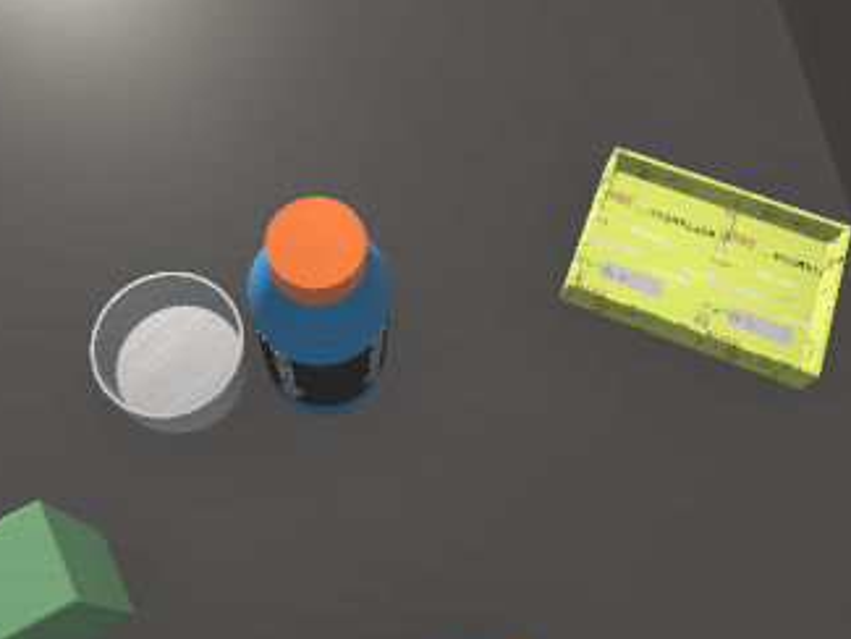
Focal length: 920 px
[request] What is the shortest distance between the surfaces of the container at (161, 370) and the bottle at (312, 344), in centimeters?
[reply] 0.6 cm
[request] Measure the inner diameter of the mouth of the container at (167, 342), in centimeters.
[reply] 5.5 cm
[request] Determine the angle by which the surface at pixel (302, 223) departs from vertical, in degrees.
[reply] 90 deg
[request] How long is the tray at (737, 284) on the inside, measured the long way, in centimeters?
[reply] 9.5 cm
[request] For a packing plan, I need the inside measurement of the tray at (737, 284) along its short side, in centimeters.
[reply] 6.5 cm
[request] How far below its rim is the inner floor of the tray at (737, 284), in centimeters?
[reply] 1.4 cm
